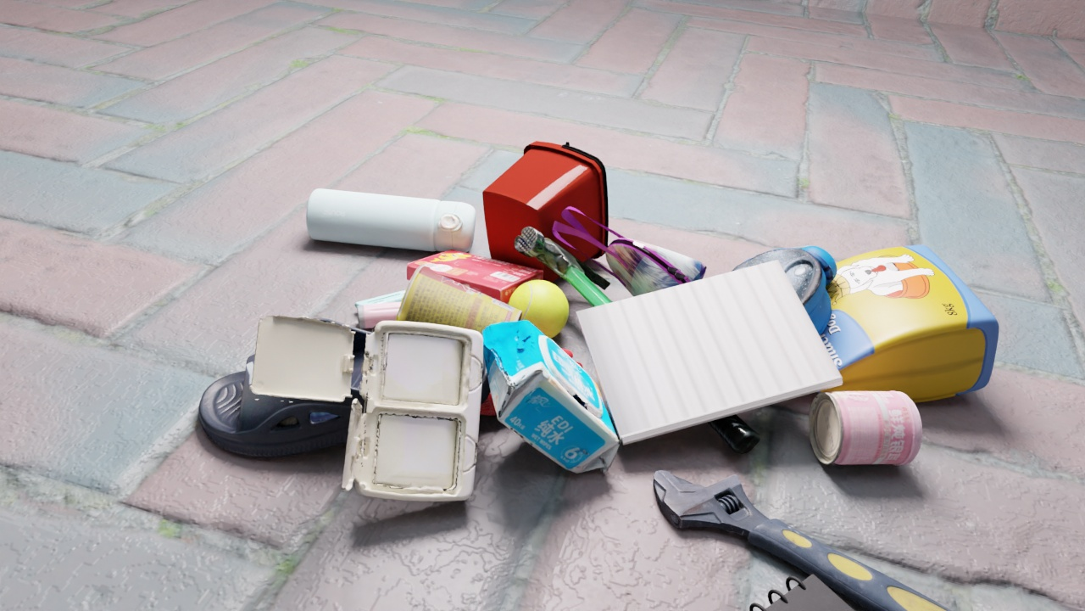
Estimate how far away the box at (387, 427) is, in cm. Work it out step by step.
Edges: (250, 388), (482, 388)
Actual size parallel to the image plane: about 17.9 cm
Size in the image = 482 - 250 = 232 px
Focal length: about 780 px
Distance = focal length * actual size / size in the image = 780 * 17.9 / 232 = 60.2 cm
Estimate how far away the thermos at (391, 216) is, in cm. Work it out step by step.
Edges: (305, 213), (474, 230)
Actual size parallel to the image plane: about 21.3 cm
Size in the image = sqrt((474 - 305)^2 + (230 - 213)^2) = 170 px
Distance = focal length * actual size / size in the image = 780 * 21.3 / 170 = 97.7 cm
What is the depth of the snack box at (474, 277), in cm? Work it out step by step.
Edges: (406, 272), (542, 278)
Actual size parallel to the image plane: about 15.7 cm
Size in the image = sqrt((542 - 406)^2 + (278 - 272)^2) = 136 px
Distance = focal length * actual size / size in the image = 780 * 15.7 / 136 = 90.0 cm
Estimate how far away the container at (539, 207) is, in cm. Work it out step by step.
Edges: (548, 142), (548, 279)
Actual size parallel to the image plane: about 17.0 cm
Size in the image = 279 - 142 = 137 px
Distance = focal length * actual size / size in the image = 780 * 17.0 / 137 = 96.8 cm
